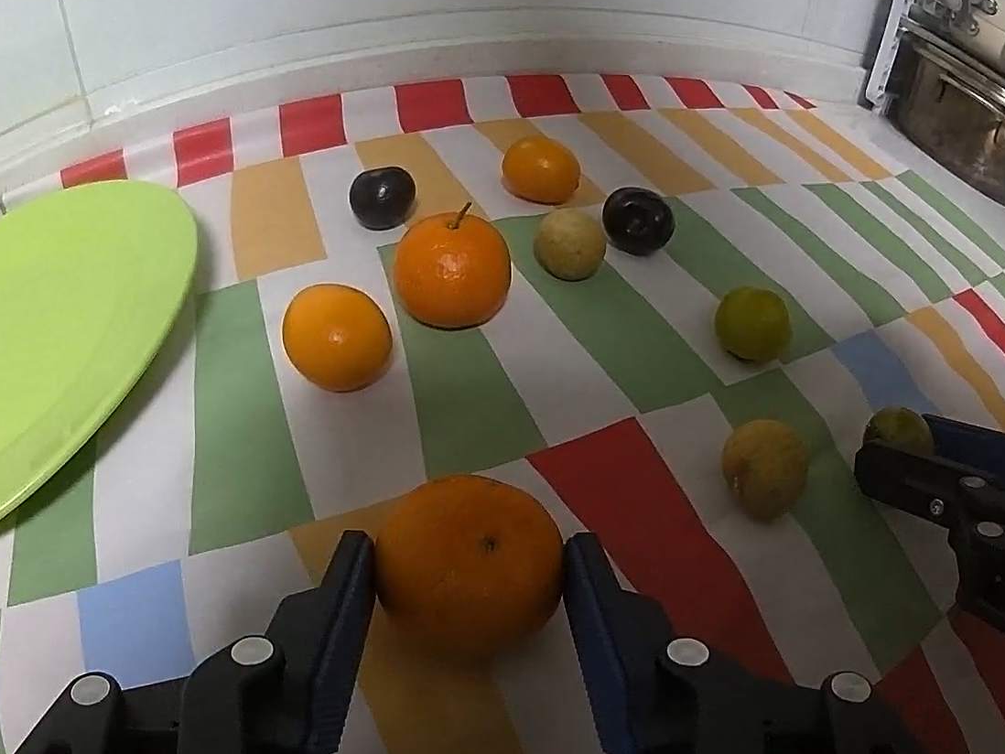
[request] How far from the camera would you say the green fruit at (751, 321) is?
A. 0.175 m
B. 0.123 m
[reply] A
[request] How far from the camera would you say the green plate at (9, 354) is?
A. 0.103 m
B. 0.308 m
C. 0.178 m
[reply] C
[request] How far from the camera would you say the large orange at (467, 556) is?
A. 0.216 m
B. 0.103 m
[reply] B
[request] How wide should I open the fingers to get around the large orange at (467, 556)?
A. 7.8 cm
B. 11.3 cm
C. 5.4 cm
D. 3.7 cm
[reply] D
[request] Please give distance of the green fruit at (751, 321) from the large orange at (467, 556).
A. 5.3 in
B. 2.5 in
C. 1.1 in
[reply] A
